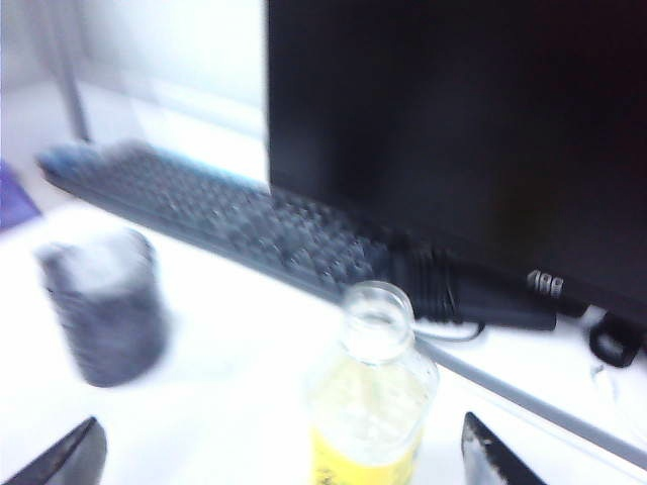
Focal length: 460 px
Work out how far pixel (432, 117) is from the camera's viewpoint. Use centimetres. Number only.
33.6
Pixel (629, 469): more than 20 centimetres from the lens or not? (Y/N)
Y
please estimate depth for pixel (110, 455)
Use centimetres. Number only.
30.7
